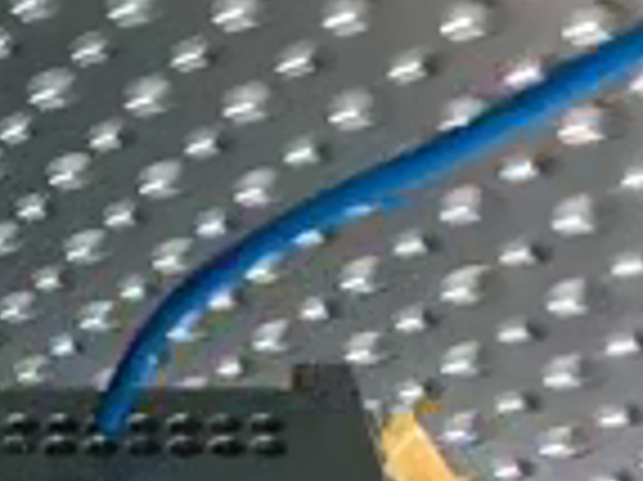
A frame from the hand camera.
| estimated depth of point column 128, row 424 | 12 centimeters |
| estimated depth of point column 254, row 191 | 27 centimeters |
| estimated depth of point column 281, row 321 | 29 centimeters |
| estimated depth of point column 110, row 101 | 26 centimeters |
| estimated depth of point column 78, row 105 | 27 centimeters |
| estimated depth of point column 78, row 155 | 27 centimeters |
